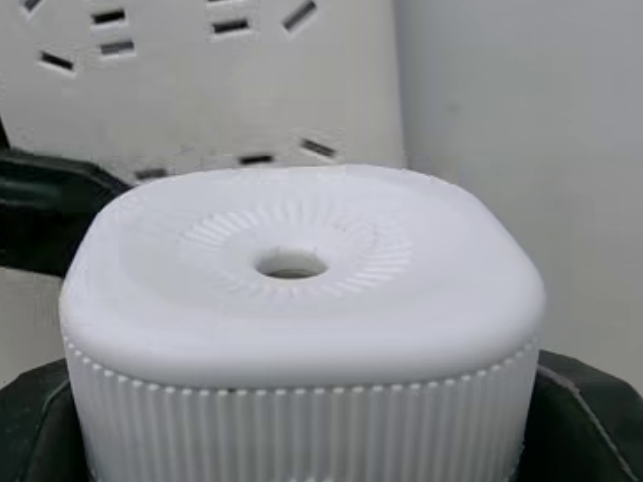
Out of pixel (280,197) and pixel (263,34), which one is the farther away? Pixel (263,34).
Out of pixel (307,201) and pixel (36,116), which one is the farther away? Pixel (36,116).
Out of pixel (302,61) and pixel (550,192), which one is the farther away? Pixel (550,192).
